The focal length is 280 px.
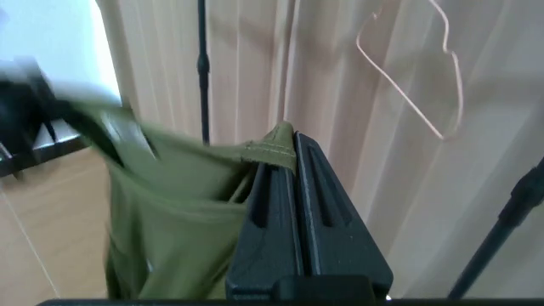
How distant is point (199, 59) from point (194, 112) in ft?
0.849

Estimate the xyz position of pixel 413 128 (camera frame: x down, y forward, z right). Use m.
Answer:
(-0.065, 0.717, 0.372)

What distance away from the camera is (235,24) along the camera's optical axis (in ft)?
2.802

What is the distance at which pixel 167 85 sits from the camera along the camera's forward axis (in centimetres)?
119.8

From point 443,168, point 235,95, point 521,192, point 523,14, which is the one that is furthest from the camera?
point 235,95

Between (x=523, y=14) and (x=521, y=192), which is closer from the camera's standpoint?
(x=521, y=192)

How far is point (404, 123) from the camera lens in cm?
72.5

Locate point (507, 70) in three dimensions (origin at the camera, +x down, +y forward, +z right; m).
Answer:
(-0.172, 0.562, 0.487)

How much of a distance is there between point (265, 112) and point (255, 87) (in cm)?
9.0

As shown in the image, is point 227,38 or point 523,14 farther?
point 227,38

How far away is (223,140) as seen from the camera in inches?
45.28

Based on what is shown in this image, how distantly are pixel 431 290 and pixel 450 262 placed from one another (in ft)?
0.487

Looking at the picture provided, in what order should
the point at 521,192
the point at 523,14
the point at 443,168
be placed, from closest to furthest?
the point at 521,192 → the point at 523,14 → the point at 443,168

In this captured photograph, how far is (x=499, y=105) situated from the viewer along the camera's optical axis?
596 mm

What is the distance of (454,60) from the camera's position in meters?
0.603

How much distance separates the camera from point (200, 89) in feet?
3.471

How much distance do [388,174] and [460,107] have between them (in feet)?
0.859

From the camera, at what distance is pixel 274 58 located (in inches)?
33.10

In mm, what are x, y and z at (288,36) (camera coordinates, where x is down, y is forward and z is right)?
(-332, 785, 51)

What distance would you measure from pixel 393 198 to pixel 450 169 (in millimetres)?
182

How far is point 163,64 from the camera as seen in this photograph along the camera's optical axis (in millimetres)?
1139

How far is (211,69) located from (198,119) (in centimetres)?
25.7

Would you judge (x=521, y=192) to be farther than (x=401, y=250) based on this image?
No
